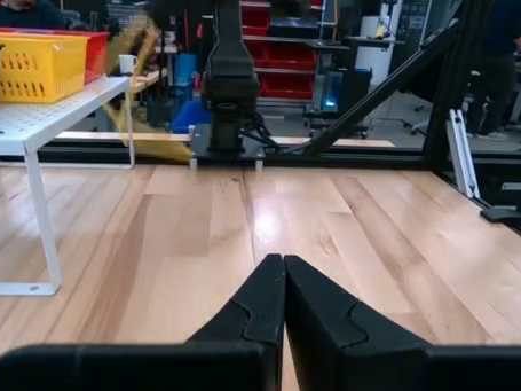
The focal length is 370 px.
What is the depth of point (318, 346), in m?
0.069
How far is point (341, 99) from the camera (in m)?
3.595
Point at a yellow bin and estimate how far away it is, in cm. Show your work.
Location: (39, 57)
Edge pixels: (27, 101), (30, 35)
Apparent size = √((30 − 27)² + (101 − 35)²) = 66 px
Real size ≈ 5.9 cm
Depth = focal length × real size ÷ apparent size = 370 × 5.9 ÷ 66 = 33.1 cm
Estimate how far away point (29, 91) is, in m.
0.343
